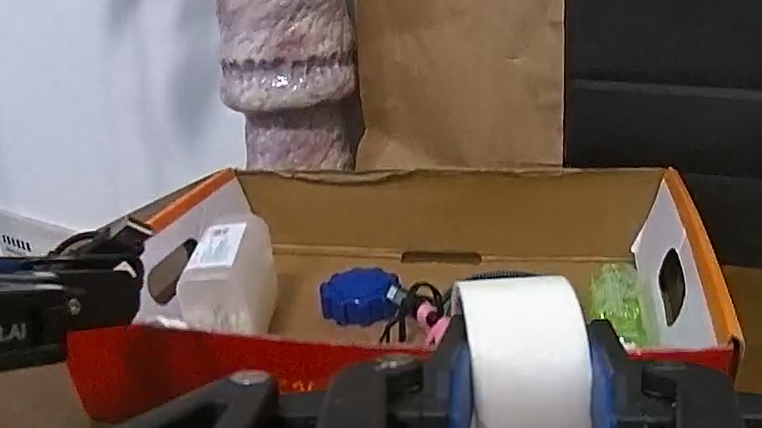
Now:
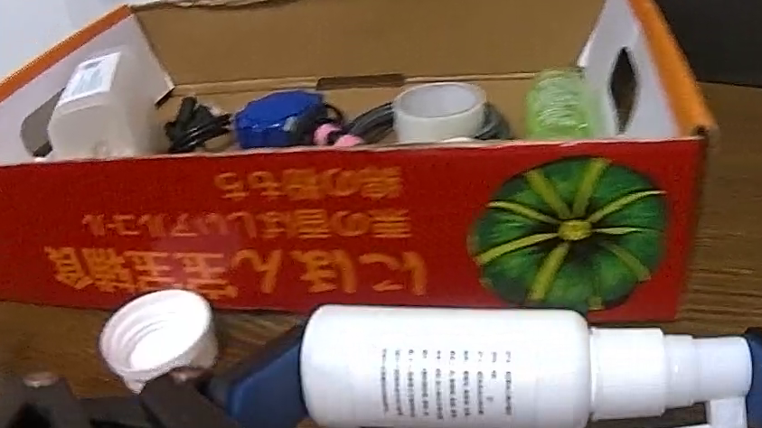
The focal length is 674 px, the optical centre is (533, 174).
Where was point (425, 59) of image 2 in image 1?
[498, 240]
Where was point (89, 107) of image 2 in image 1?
[215, 278]
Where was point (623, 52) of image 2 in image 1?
[671, 252]
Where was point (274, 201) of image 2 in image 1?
hidden
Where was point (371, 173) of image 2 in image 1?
hidden
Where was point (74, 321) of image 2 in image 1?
out of view
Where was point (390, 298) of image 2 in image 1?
out of view
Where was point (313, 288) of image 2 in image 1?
out of view
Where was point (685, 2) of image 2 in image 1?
[722, 197]
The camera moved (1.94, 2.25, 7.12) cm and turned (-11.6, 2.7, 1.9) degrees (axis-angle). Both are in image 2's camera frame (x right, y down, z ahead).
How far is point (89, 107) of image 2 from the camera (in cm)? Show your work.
Match in image 1: (215, 278)
Lens distortion: too large to triangulate
Estimated depth ≈ 25.1 cm
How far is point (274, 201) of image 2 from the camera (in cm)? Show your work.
Match in image 1: hidden, so can't triangulate
Estimated depth ≈ 19.4 cm
